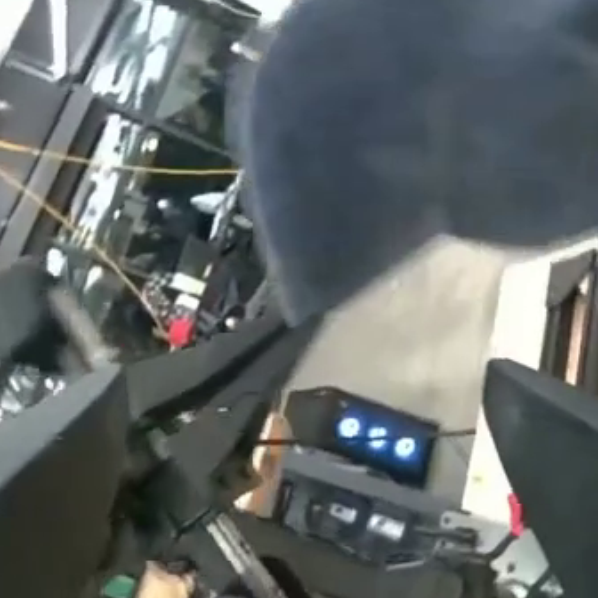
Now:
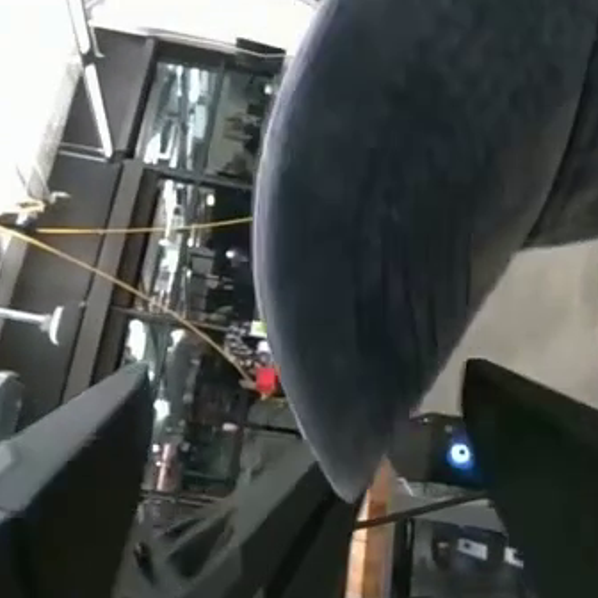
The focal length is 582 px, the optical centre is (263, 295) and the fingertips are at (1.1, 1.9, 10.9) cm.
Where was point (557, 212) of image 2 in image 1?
[486, 211]
